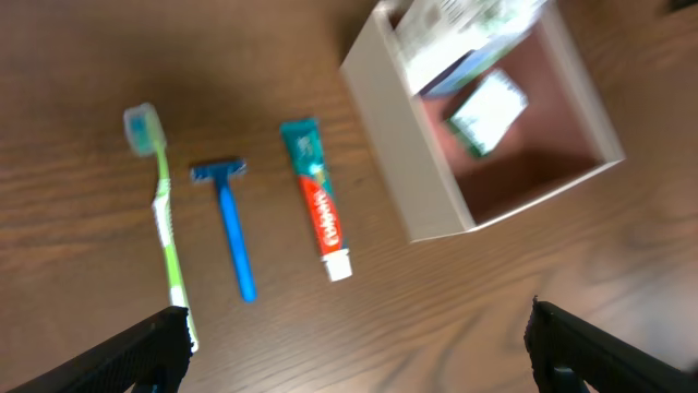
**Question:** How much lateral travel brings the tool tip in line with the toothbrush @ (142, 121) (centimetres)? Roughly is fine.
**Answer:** 16 left

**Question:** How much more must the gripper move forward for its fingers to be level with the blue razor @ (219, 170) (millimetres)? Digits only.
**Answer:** 196

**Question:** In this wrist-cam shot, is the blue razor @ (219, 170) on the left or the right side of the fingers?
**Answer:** left

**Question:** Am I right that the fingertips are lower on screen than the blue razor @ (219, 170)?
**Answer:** yep

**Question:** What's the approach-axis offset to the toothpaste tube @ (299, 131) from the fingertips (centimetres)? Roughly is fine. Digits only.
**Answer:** 24

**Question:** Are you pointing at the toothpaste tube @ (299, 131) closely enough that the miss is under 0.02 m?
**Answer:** nope

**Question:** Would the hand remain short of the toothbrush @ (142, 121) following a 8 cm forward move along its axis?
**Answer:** yep

